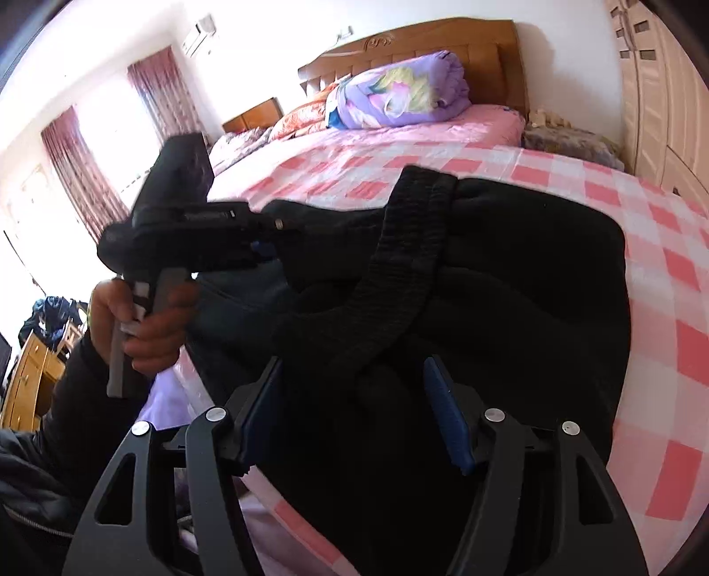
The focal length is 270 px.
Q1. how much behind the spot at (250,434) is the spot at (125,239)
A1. 2.3 in more distance.

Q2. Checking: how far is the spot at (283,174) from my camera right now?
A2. The camera is 25.0 in from the spot at (283,174).

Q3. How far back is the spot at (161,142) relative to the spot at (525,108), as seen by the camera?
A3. My estimate is 66.8 in.

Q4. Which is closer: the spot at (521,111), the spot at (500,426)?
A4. The nearer one is the spot at (500,426).

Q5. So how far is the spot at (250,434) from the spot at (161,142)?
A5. Best guess: 177.7 in.

